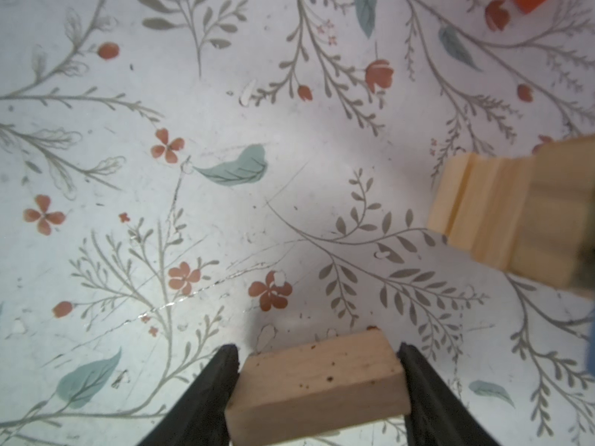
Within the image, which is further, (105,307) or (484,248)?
(105,307)

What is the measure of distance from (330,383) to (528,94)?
132 mm

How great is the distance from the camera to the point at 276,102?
10.0 centimetres

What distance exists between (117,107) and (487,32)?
15.0cm

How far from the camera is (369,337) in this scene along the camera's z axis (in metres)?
0.101

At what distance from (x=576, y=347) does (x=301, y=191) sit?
0.144 m

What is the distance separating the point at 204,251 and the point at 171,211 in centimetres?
2.0

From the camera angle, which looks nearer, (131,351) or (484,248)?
(484,248)

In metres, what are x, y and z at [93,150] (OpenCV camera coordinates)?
(-0.078, -0.027, 0.104)

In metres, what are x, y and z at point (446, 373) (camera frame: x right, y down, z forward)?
(0.068, 0.064, 0.109)

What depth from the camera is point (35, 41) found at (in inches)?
3.98

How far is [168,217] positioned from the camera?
106mm

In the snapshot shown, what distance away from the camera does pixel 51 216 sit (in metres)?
0.108

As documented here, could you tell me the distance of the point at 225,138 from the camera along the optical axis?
10.2cm

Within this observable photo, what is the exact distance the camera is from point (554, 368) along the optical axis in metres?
0.107

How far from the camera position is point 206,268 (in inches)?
4.25

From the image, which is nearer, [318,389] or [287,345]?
[318,389]
